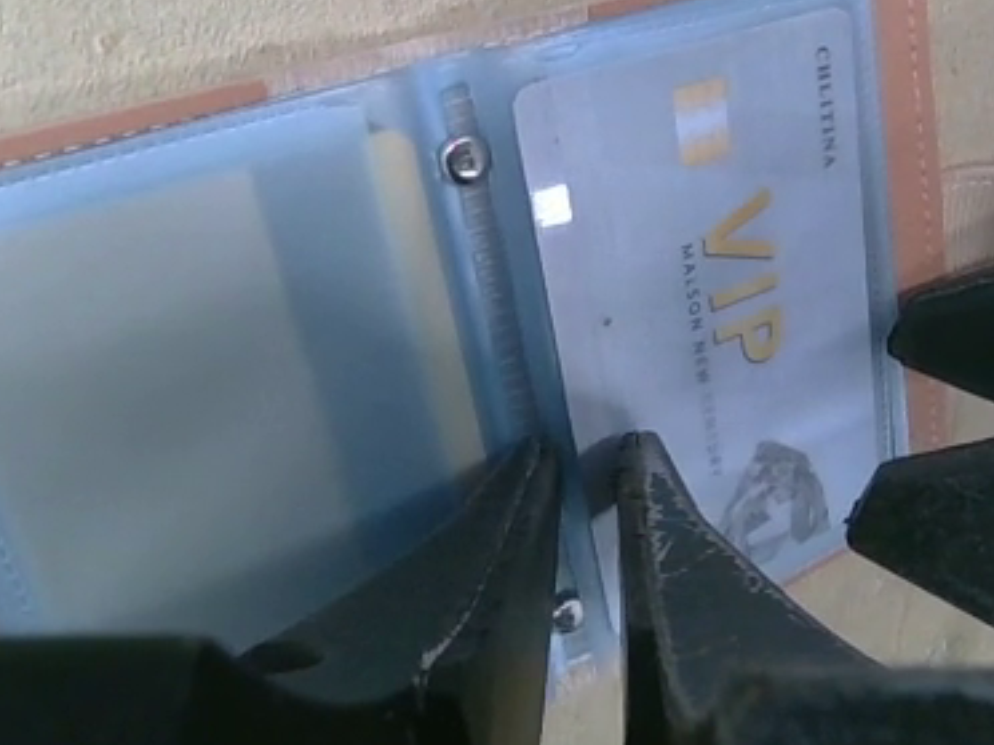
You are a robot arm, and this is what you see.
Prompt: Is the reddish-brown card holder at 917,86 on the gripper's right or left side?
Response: right

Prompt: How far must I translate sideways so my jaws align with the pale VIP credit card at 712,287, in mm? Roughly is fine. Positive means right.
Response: +18

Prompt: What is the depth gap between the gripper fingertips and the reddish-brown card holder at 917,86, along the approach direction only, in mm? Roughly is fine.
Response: 59

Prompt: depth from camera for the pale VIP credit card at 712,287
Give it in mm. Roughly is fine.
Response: 150

